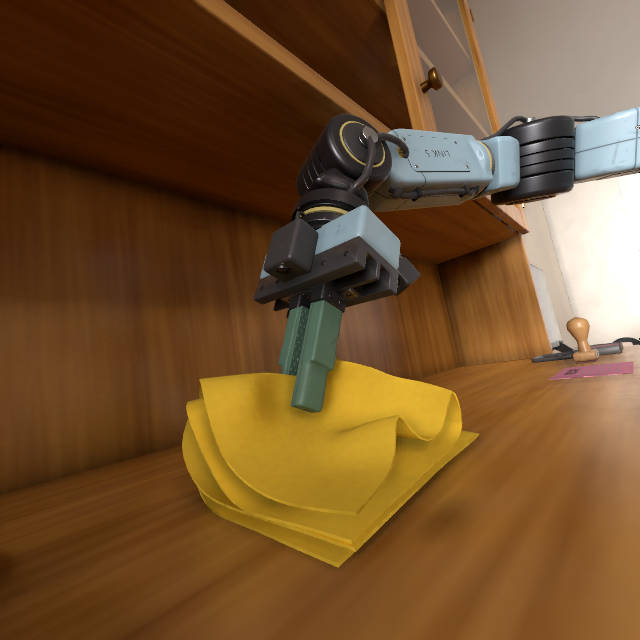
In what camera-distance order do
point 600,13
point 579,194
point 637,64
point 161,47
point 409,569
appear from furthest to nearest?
point 579,194
point 637,64
point 600,13
point 161,47
point 409,569

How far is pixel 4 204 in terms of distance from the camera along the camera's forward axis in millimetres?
306

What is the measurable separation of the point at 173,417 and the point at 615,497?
375 millimetres

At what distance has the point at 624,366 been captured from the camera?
40.2 centimetres

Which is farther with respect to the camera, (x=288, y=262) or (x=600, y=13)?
(x=600, y=13)

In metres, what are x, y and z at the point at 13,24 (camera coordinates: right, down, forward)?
(-0.206, -0.199, 0.219)

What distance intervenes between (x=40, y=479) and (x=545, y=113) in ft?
11.383

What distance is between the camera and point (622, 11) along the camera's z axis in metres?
1.794

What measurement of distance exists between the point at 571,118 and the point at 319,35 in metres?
0.383

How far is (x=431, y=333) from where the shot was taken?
2.869 feet

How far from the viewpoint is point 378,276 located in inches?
8.42

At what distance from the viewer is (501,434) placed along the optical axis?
206 millimetres

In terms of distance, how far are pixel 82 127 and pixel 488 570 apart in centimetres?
42.9

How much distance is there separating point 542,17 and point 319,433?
2596mm

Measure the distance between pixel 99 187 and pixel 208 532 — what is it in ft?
1.279

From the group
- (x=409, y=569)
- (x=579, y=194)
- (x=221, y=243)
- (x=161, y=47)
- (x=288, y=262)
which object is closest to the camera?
(x=409, y=569)

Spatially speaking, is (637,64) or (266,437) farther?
(637,64)

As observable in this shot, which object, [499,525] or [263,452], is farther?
[263,452]

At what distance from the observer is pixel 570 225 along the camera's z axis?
3219mm

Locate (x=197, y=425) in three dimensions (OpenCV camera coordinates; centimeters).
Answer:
(-6.1, 5.3, 16.3)

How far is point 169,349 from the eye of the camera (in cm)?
38.3

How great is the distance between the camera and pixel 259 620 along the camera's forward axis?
0.265 ft

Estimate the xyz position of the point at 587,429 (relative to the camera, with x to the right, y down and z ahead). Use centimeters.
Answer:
(15.5, 6.3, 18.8)
